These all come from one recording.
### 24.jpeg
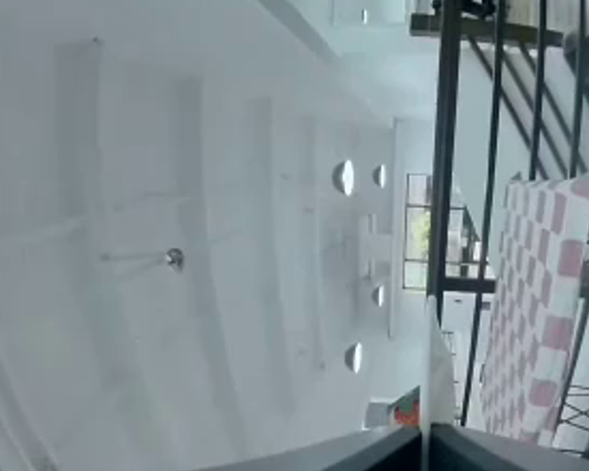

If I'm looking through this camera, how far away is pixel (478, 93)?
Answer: It's 240 centimetres away.
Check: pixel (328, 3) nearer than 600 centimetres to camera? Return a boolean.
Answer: true
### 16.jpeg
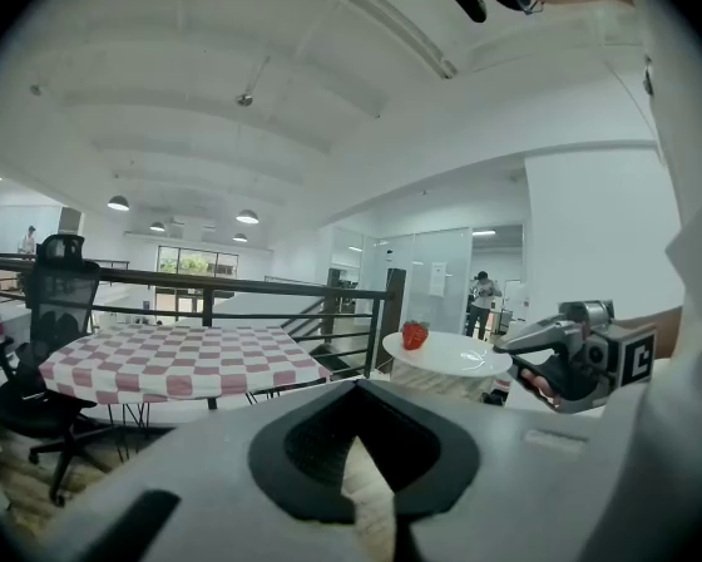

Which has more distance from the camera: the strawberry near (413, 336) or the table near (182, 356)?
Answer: That's the table.
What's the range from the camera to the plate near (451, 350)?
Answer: Maybe 23 centimetres.
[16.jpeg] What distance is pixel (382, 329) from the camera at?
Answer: Roughly 211 centimetres from the viewpoint.
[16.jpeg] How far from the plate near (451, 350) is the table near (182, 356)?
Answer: Looks like 91 centimetres.
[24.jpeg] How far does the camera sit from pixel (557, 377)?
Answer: About 58 centimetres from the camera.
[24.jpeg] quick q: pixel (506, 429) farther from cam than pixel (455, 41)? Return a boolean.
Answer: false
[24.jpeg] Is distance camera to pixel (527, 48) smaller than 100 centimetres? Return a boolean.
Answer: false
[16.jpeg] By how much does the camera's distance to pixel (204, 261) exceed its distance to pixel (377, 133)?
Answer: Close to 359 centimetres.
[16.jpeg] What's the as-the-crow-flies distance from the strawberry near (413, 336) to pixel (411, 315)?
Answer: About 433 centimetres apart.
